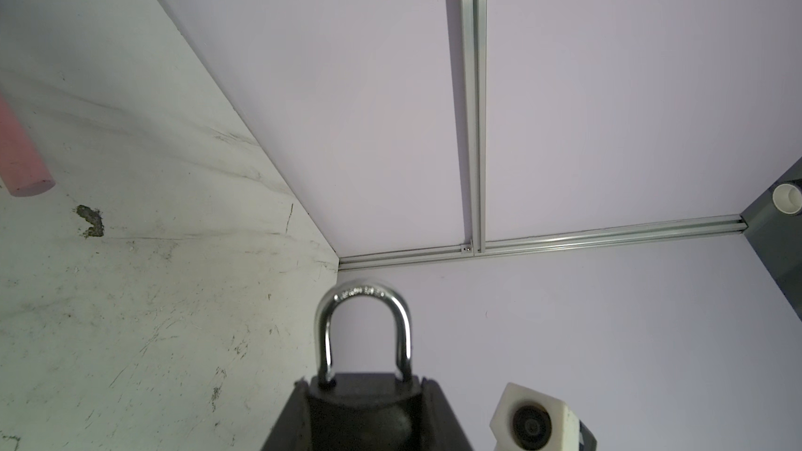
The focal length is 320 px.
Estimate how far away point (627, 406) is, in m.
0.607
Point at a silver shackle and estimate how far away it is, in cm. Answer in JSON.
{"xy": [343, 291], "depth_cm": 9.6}
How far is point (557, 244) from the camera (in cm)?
78.4
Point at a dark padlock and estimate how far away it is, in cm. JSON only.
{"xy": [364, 406], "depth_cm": 8.5}
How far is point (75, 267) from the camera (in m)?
0.283
